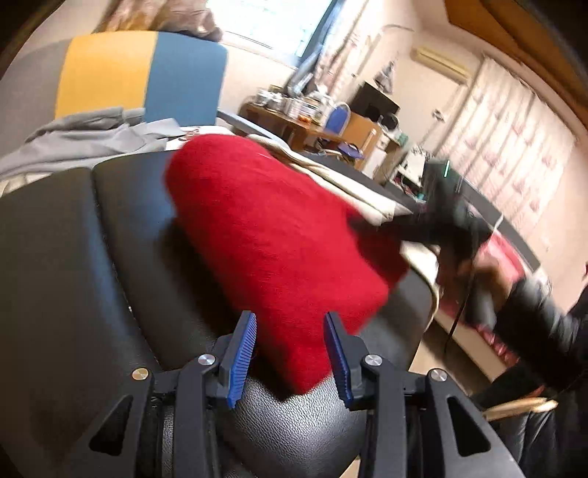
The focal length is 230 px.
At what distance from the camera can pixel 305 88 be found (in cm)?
136.0

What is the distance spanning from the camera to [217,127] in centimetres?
83.4

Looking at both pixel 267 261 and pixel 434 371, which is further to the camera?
pixel 267 261

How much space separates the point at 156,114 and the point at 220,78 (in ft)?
1.18

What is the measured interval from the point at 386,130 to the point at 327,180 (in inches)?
84.38

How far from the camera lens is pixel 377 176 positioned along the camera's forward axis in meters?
2.65

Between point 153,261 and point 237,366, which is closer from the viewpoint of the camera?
point 237,366

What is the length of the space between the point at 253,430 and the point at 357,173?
2.812ft

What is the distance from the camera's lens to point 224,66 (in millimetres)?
750

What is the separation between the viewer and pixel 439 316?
97.8cm

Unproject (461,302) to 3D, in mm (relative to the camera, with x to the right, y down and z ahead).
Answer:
(193, 54, 194)

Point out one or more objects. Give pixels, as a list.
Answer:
- red knit garment (272, 235)

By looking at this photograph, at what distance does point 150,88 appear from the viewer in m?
0.57

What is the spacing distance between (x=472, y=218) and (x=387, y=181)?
278.5 cm

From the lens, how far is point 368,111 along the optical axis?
82.42 inches

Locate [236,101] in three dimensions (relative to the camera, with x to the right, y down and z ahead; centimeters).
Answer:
(-33.7, -98.4, 117.4)

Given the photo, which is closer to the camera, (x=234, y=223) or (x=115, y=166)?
(x=234, y=223)

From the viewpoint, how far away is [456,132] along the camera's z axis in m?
1.98
